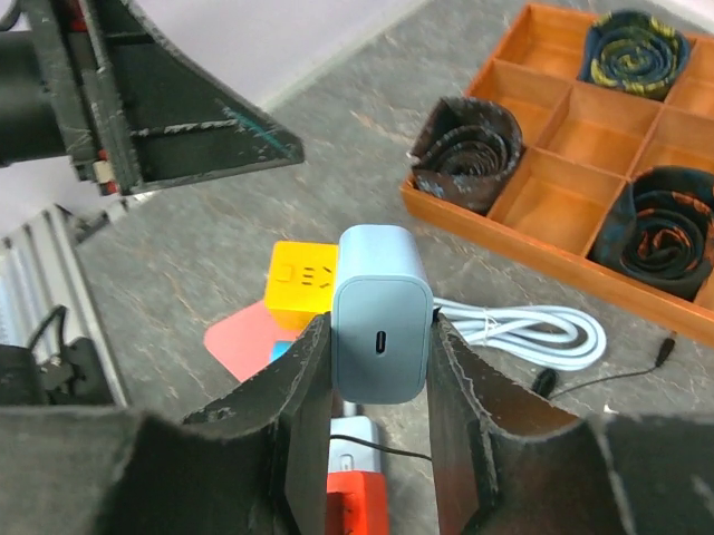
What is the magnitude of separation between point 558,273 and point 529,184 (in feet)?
0.335

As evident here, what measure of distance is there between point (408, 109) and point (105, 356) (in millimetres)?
425

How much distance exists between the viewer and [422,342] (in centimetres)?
13.2

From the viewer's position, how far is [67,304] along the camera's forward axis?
56.7cm

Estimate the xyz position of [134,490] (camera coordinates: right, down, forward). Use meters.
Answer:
(-0.015, 0.015, 0.034)

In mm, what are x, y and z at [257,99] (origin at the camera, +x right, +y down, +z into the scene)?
(-140, -237, 690)

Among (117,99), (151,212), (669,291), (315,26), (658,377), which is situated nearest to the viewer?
(117,99)

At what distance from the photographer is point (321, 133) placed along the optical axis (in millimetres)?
570

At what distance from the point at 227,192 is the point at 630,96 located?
1.417 feet

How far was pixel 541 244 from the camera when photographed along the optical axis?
0.384 meters

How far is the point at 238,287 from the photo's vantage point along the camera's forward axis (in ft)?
1.682

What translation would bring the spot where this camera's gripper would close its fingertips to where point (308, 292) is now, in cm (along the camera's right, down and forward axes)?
(-4.5, 0.2, 23.2)

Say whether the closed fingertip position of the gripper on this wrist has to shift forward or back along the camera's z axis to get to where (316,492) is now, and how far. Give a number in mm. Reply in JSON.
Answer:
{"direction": "back", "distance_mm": 60}

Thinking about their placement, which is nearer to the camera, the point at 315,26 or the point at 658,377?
the point at 658,377

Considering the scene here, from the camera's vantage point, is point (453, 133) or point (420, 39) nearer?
point (453, 133)

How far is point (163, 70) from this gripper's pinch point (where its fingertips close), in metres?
0.149

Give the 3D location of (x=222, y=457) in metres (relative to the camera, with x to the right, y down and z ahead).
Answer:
(-0.013, 0.018, 0.047)

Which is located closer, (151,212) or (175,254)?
(175,254)

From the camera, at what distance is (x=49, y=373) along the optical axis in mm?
520

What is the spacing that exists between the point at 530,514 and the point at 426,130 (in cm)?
41.6

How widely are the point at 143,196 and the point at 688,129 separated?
1.969 feet

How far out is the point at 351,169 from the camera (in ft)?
1.753

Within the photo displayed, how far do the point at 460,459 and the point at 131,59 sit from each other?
207 mm

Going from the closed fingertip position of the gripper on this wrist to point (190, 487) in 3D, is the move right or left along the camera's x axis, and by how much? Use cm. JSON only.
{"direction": "left", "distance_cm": 2.2}

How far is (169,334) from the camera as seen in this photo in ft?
1.683

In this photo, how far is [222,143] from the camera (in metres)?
0.225

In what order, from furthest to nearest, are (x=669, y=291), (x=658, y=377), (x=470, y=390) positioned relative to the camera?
(x=658, y=377)
(x=669, y=291)
(x=470, y=390)
